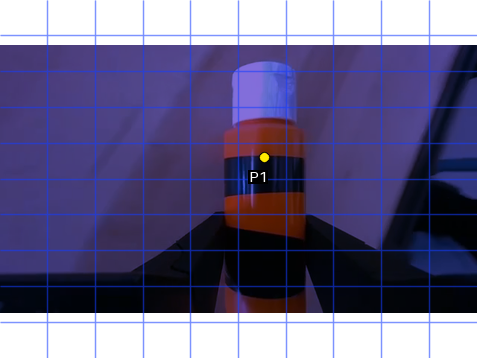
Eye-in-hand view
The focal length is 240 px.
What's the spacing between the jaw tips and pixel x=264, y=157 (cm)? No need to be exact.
4 centimeters
